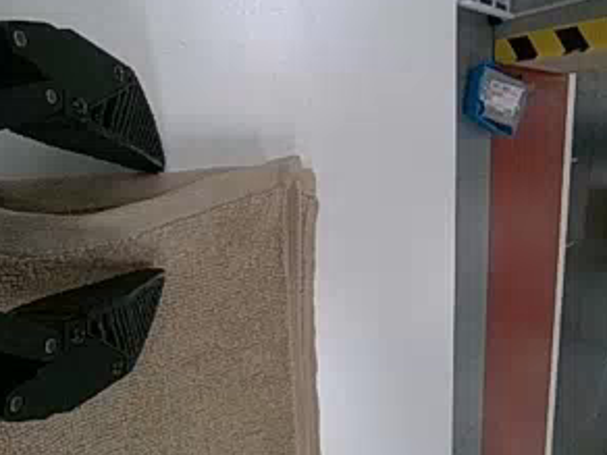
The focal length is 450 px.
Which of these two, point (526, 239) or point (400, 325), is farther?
point (526, 239)

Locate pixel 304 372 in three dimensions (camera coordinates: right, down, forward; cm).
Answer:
(0.1, 8.9, 27.8)

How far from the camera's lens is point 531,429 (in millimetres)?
2640

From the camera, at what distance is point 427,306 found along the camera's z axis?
355mm

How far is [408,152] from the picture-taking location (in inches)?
12.46

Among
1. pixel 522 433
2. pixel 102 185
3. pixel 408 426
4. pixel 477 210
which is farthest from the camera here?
pixel 522 433

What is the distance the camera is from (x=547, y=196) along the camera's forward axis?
2.409 m

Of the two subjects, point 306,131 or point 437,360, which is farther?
point 437,360

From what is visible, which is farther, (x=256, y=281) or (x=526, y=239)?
(x=526, y=239)

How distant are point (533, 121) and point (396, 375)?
2226mm

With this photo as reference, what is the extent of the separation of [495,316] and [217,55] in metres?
2.227

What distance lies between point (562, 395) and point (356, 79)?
335.5cm

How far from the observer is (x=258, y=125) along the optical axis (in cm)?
24.4

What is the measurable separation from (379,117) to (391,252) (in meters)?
0.095

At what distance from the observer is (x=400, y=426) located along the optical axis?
1.162 ft

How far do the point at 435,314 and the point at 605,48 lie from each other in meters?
1.747

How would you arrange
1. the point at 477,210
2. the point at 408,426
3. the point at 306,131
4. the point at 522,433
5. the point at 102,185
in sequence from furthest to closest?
the point at 522,433, the point at 477,210, the point at 408,426, the point at 306,131, the point at 102,185

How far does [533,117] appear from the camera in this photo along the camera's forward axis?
2176 mm

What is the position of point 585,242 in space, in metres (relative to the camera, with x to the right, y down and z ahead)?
(1.858, 0.096, 2.884)

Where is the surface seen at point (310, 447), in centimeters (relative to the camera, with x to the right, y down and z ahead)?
(0.5, 14.2, 29.2)

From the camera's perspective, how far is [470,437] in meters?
2.139

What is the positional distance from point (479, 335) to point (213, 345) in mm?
2077

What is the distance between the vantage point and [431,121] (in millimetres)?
328
